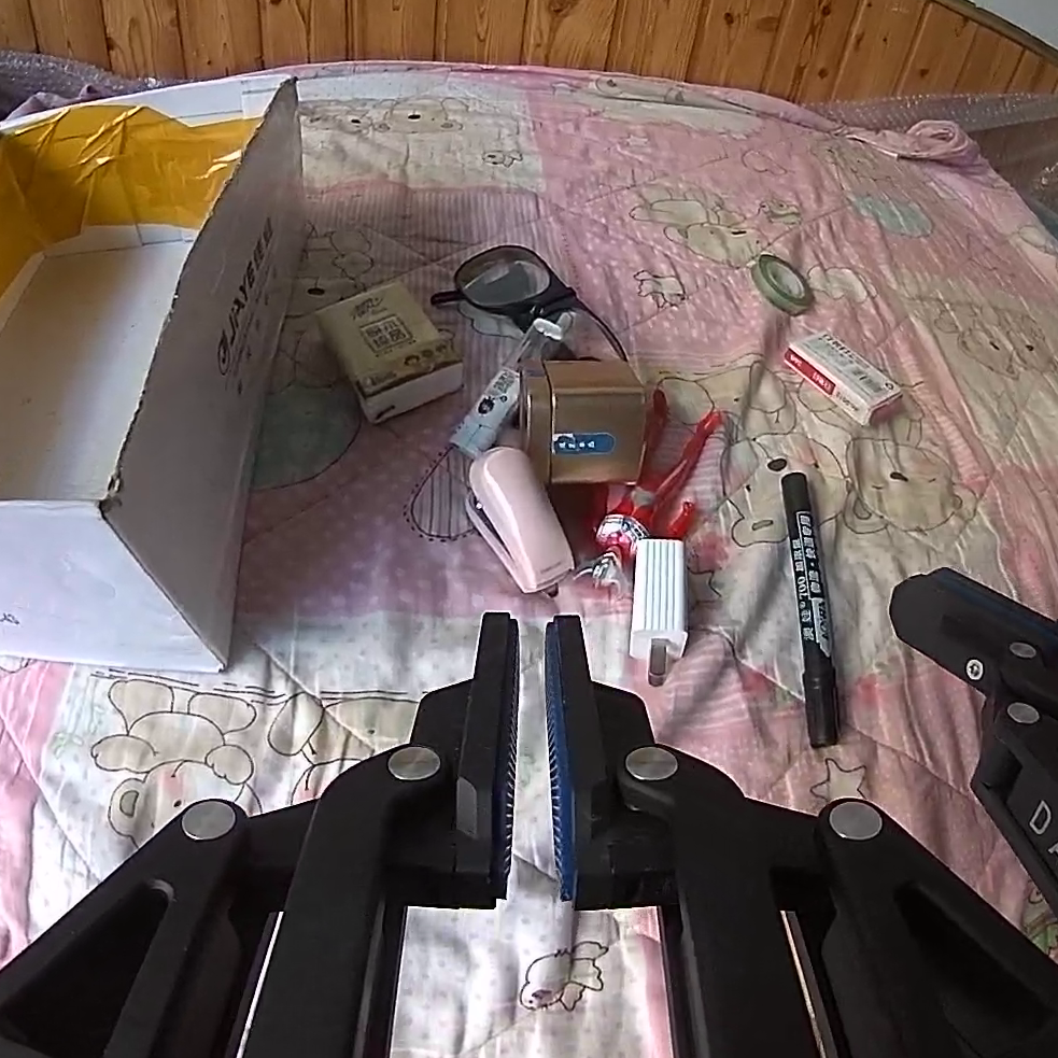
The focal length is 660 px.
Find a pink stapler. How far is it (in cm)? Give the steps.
Position in the image: (522, 518)
Edge pixels: (481, 453), (551, 590)
Span in the image = sqrt((551 - 481)^2 + (590 - 453)^2) = 154 px
True span ≈ 6.4 cm
Distance = focal length * true span / span in the image = 660 * 6.4 / 154 = 27.4 cm
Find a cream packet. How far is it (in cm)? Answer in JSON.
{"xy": [389, 340], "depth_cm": 33.1}
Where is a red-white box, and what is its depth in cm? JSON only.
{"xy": [841, 377], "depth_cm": 36.0}
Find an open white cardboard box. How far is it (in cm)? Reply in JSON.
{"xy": [175, 420], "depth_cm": 19.6}
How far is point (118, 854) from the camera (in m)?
0.183
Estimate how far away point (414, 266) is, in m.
0.412
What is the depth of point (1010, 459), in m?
0.367
